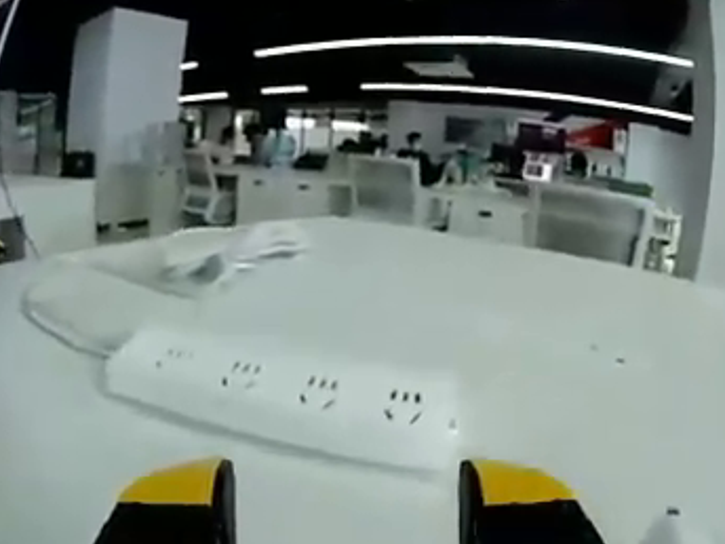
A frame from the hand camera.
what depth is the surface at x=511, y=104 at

4819 mm.

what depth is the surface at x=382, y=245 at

776 mm.

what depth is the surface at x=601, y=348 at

381 mm.

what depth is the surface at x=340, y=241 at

773 mm.

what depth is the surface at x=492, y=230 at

2245 mm.

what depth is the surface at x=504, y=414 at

272 mm.

